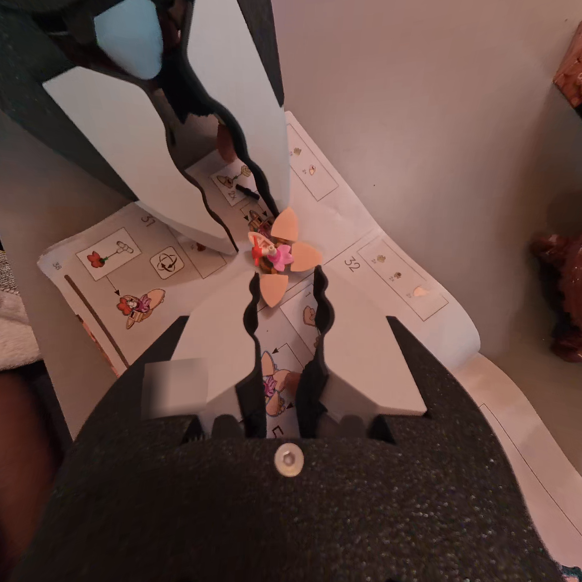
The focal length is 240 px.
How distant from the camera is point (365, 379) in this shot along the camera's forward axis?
0.228 ft

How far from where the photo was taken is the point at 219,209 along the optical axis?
0.155 meters

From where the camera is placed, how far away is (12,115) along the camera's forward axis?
7.7 centimetres

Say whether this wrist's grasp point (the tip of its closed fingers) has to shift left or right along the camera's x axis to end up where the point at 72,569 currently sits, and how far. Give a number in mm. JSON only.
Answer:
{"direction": "left", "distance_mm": 32}

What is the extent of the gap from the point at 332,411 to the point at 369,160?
155 millimetres

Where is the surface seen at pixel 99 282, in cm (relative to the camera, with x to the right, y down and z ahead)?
(-11.6, -0.5, 14.8)

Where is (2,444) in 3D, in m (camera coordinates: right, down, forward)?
(-0.194, 0.103, 0.164)

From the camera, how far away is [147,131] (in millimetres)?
94

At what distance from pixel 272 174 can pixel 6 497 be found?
0.261 meters

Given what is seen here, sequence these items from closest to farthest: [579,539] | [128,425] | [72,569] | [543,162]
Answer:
[72,569], [128,425], [579,539], [543,162]

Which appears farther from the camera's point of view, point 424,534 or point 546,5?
point 546,5

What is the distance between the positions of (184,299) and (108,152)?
8.0 centimetres

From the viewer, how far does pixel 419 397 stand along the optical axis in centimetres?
6.5

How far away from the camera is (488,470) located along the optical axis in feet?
0.169

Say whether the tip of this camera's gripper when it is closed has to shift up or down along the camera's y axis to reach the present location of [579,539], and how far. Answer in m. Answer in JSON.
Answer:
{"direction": "down", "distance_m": 0.142}

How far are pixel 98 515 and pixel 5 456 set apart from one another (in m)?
0.210

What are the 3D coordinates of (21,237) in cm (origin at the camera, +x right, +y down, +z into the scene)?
(-16.8, -3.3, 15.3)

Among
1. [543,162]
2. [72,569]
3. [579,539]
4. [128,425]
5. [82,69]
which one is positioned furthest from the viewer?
[543,162]

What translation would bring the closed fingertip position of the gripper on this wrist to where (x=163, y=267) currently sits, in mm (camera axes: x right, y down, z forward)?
(-77, -4, 6)

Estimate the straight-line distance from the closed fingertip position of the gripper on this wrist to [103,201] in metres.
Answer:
0.127

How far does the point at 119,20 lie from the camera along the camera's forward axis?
3.34 inches

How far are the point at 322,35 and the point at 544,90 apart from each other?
15.7 cm

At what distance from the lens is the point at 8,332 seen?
0.172m

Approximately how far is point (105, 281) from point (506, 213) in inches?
9.99

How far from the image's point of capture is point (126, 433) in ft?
0.187

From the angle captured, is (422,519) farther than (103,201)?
No

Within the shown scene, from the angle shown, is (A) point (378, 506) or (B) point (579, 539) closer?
(A) point (378, 506)
